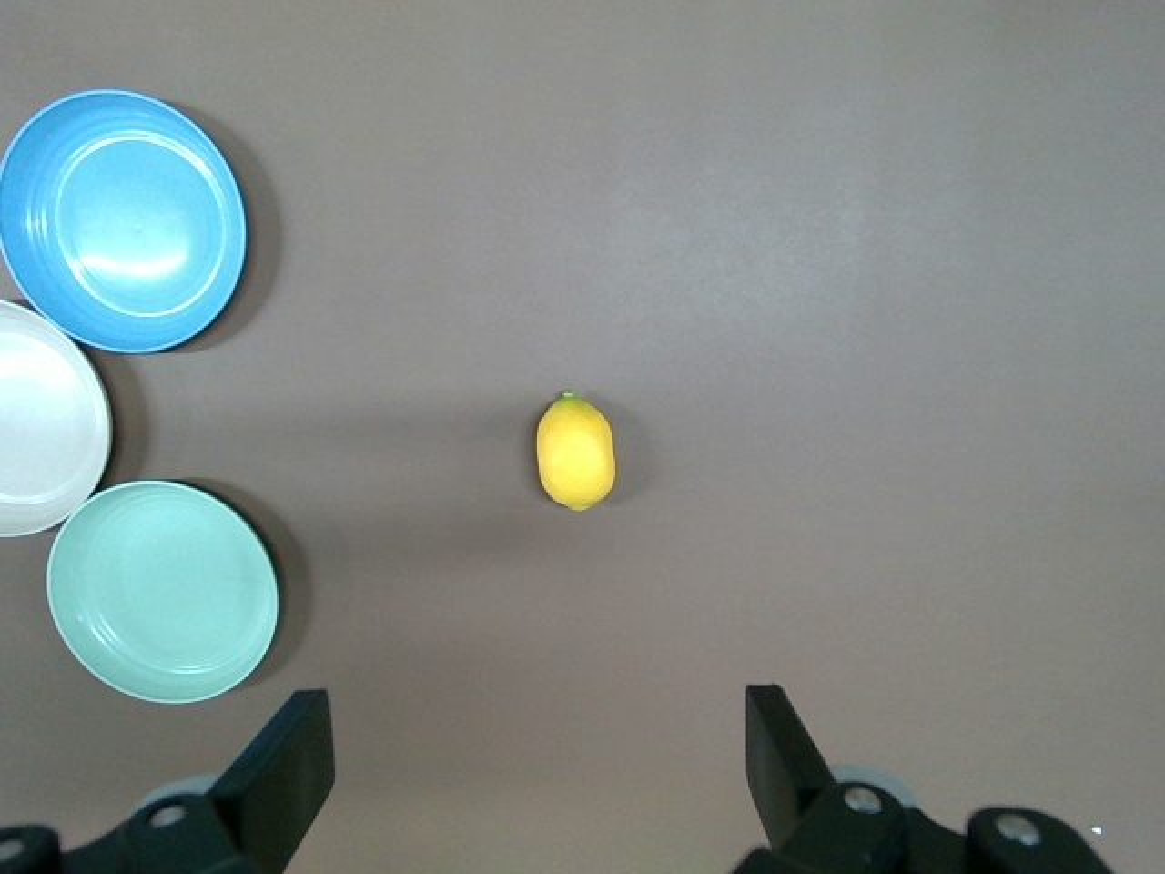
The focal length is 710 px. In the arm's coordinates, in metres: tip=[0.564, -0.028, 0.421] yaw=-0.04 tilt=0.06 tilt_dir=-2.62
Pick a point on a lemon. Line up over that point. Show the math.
Lemon: pixel (576, 447)
Spot straight below the gripper: (593, 447)
Error right in the image ≈ -0.013 m
Error up in the image ≈ 0.000 m
Image right, in the arm's axes = (cos(yaw), sin(yaw)) = (cos(-0.04), sin(-0.04)) = (0.999, -0.040)
Image up, in the arm's axes = (-sin(yaw), cos(yaw)) = (0.040, 0.999)
Move = error right * image right + error up * image up = -0.013 * (0.999, -0.040) + 0.000 * (0.040, 0.999) = (-0.013, 0.001) m
Goal = tip + move = (0.564, -0.028) + (-0.013, 0.001) = (0.551, -0.027) m
Length of the move = sqrt((-0.013)^2 + 0.001^2) = 0.013 m
Lined up before moving (within 0.02 m)? 0.013 < 0.02, so yes
